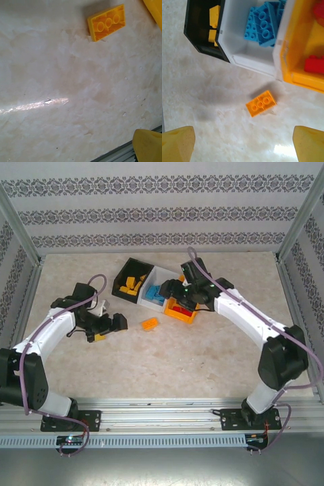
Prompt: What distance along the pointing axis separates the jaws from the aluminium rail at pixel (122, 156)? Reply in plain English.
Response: 20.0 centimeters more.

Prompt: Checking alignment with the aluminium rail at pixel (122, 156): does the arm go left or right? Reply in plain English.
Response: Right!

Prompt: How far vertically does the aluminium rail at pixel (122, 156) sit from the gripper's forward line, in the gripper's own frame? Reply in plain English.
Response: 29.7 centimeters down in the wrist view.

